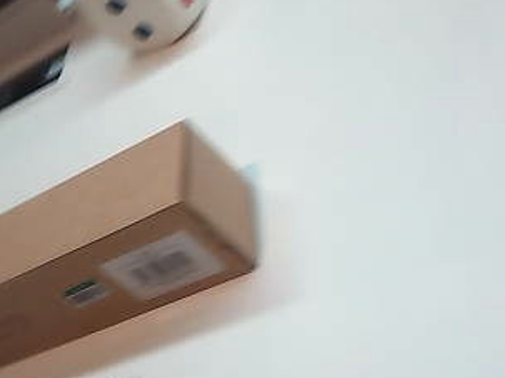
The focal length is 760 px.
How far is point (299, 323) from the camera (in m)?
0.372
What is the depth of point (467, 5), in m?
0.433
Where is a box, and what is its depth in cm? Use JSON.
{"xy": [154, 225], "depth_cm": 39.1}
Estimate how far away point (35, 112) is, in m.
0.713
